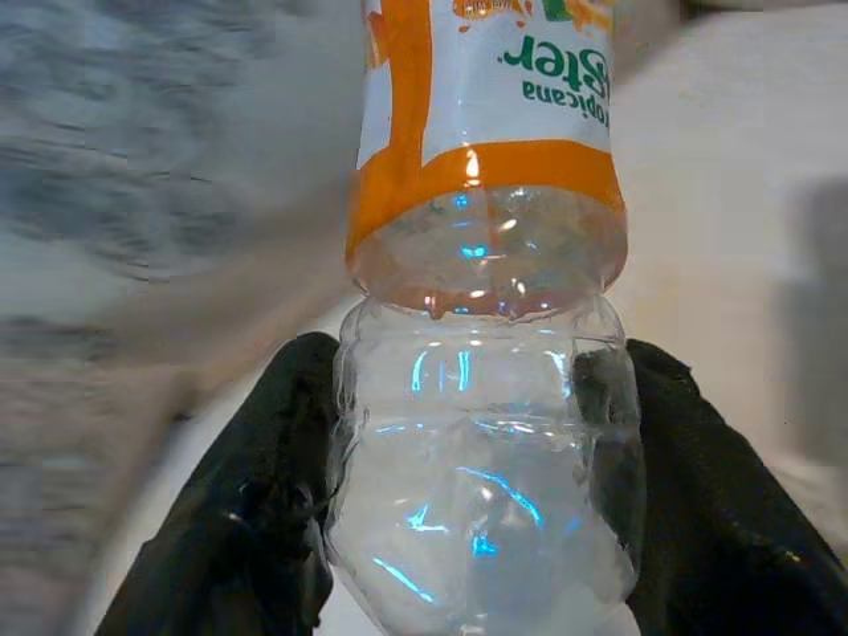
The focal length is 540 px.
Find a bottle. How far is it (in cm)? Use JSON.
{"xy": [486, 471], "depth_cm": 7.3}
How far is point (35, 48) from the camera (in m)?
0.32
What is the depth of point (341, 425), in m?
0.08
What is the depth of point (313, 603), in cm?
7.2
